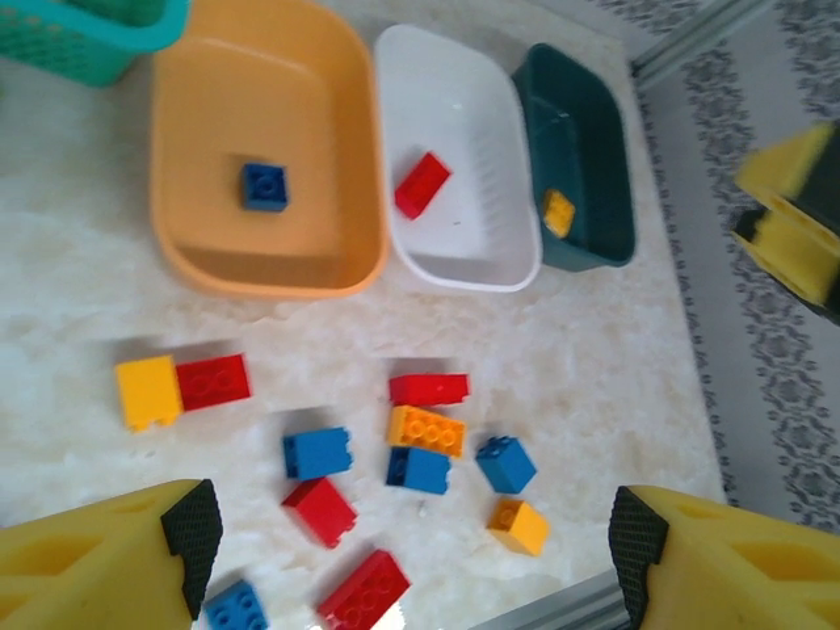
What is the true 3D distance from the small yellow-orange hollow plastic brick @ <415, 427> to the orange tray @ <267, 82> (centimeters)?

Just about 31.9 centimeters.

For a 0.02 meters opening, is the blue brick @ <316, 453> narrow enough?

No

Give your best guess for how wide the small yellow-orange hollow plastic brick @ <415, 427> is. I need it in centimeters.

Maybe 3.0 centimeters.

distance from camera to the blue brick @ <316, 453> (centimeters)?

Looks like 36.3 centimeters.

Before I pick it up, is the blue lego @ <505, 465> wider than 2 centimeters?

Yes

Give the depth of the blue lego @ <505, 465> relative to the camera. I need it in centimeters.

44.8 centimeters.

